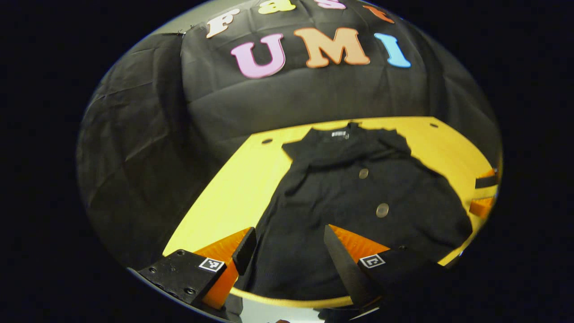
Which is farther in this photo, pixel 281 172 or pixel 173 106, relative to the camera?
pixel 173 106

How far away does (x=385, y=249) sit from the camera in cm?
6.5

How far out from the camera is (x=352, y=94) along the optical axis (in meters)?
0.576

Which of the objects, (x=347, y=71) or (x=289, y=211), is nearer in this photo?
(x=289, y=211)

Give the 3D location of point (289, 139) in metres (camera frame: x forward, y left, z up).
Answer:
(0.565, -0.012, 0.106)

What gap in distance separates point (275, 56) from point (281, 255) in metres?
0.835

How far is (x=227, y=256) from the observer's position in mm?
70

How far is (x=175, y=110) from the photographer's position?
589 mm

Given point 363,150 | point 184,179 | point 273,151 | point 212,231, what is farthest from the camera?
point 184,179

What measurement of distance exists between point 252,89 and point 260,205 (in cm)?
64.2

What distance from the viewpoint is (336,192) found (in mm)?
261

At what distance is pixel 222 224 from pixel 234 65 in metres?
0.816

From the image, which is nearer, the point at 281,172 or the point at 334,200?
the point at 334,200

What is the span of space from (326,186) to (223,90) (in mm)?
760

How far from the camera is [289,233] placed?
0.684 ft

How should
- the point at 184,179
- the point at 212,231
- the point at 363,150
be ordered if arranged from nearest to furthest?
the point at 212,231, the point at 363,150, the point at 184,179

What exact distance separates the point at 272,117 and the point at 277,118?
0.029m

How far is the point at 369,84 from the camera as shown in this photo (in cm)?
52.2

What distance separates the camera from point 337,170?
31.4cm

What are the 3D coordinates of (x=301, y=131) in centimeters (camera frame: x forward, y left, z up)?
(61.6, -6.5, 15.8)

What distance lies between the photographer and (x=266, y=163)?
0.436 meters

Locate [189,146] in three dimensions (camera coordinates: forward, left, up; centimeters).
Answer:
(69.9, 58.1, 11.4)

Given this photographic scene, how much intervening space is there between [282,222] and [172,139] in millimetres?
737
